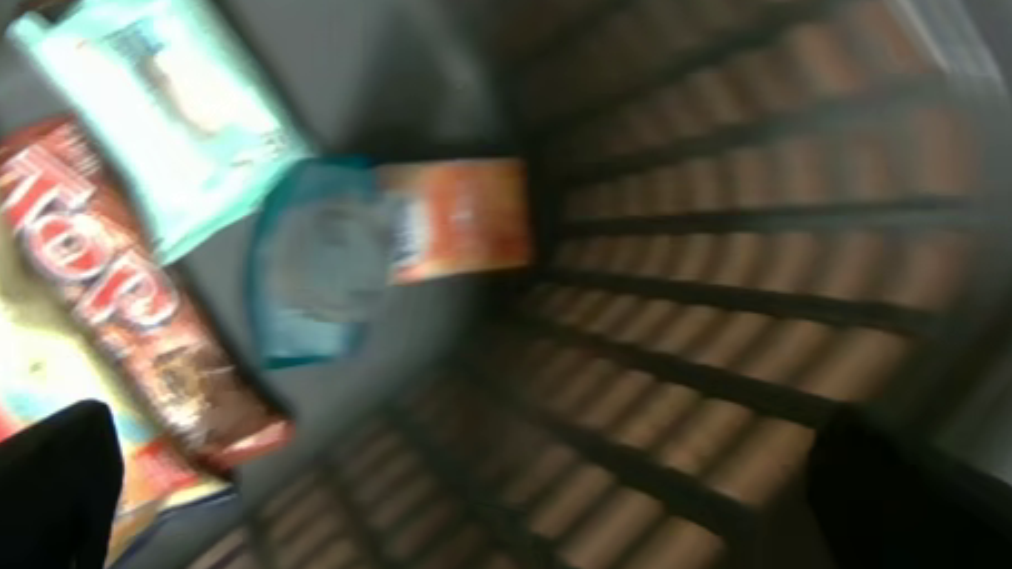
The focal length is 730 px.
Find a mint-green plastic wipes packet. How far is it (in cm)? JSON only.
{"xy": [141, 56], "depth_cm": 30.6}
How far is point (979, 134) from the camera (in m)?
0.188
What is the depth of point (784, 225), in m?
0.251
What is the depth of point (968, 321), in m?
0.179
